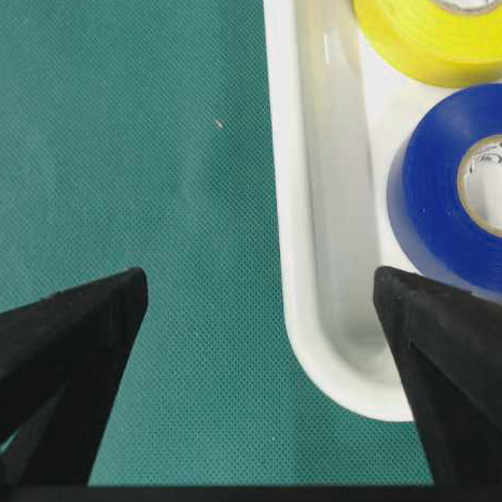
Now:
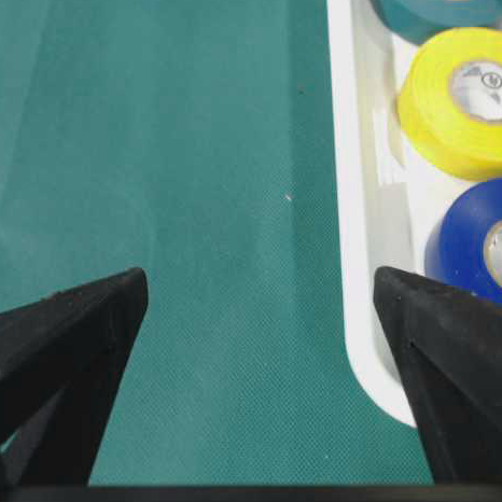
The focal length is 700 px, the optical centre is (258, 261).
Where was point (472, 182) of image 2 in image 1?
[445, 91]
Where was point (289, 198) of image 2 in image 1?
[220, 124]
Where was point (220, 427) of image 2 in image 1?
[145, 414]
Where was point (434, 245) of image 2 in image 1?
[398, 175]
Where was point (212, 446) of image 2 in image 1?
[137, 437]
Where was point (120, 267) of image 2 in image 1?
[13, 225]
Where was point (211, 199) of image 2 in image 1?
[123, 131]
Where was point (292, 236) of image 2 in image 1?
[225, 172]
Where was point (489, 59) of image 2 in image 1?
out of view
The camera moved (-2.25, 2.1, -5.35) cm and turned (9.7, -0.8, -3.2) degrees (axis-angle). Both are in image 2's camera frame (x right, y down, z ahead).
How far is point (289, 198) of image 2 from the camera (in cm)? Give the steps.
Same point in image 1: (220, 124)
Lens distortion: small
Corrected for the turn = (220, 124) rotated by (-9.7, 0.8, 3.2) degrees = (235, 243)
Parallax in x = 235 - 289 = -54 px
Pixels from centre = 235 - 258 = -23 px
Depth = (focal length * move right - pixels from centre * move ahead) / parallax = (700 * (-2.25) - (-23) * (-5.35)) / (-54) = (-1575 - 123.05) / (-54) = -1698.05 / (-54) = 31.4 cm
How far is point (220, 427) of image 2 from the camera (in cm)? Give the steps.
Same point in image 1: (145, 414)
Lens distortion: small
Corrected for the turn = (145, 414) rotated by (-9.7, 0.8, 3.2) degrees = (137, 537)
Parallax in y = 537 - 427 = 110 px
Pixels from centre = 537 - 261 = 276 px
Depth = (focal length * move down - pixels from centre * move ahead) / parallax = (700 * 2.1 - 276 * (-5.35)) / 110 = (1470 - (-1476.6)) / 110 = 2946.6 / 110 = 26.8 cm
